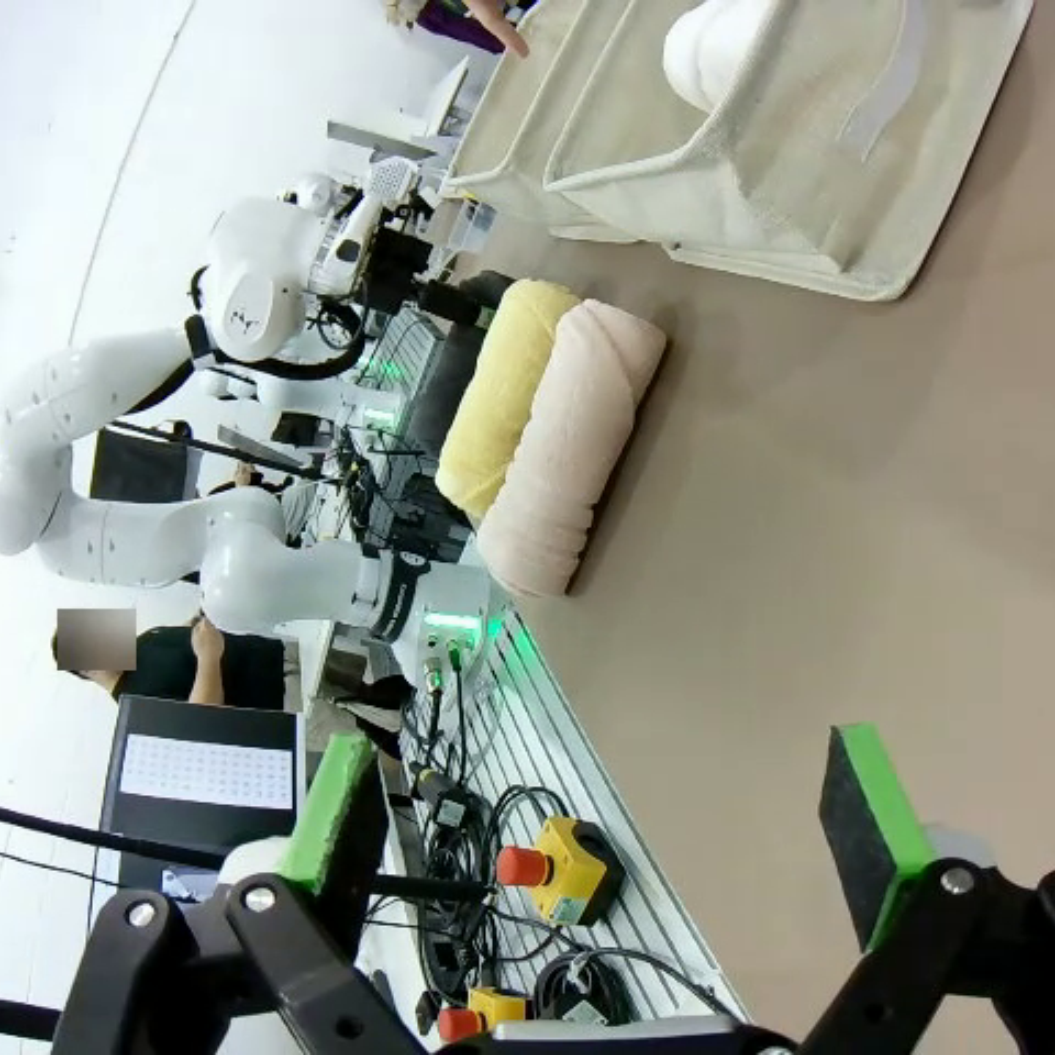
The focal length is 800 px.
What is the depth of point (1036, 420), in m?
0.282
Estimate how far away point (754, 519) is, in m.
0.423
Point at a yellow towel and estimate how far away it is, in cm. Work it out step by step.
Pixel: (495, 407)
Edge pixels: (455, 501), (547, 285)
Size in the image = sqrt((547 - 455)**2 + (501 - 285)**2) = 235 px
Real size ~ 20.8 cm
Depth = focal length * real size / size in the image = 800 * 20.8 / 235 = 70.8 cm
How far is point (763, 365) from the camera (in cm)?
45.1
